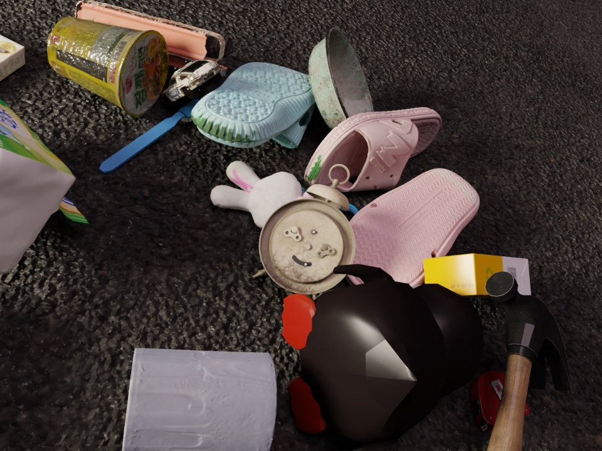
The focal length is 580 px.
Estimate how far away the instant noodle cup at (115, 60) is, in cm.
66.1
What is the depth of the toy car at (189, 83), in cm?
67.1
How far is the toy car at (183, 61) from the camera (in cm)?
74.6
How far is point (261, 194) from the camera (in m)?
0.615
